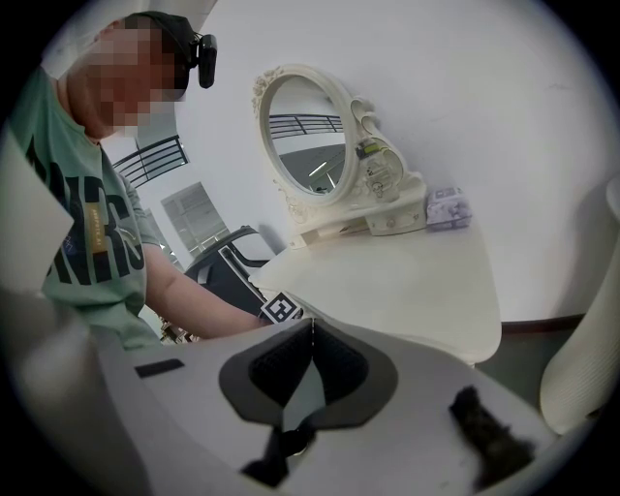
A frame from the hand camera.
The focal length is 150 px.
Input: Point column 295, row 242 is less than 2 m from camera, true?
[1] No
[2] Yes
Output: [2]
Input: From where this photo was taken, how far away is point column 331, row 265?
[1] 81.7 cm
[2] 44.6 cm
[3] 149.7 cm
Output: [2]
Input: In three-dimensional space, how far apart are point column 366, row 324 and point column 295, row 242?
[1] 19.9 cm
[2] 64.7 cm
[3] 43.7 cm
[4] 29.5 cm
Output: [2]
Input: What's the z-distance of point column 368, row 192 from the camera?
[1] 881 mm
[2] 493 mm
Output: [2]
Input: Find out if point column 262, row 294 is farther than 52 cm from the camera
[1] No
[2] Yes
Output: [2]
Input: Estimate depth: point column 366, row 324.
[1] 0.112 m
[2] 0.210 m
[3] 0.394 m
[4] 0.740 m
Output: [2]
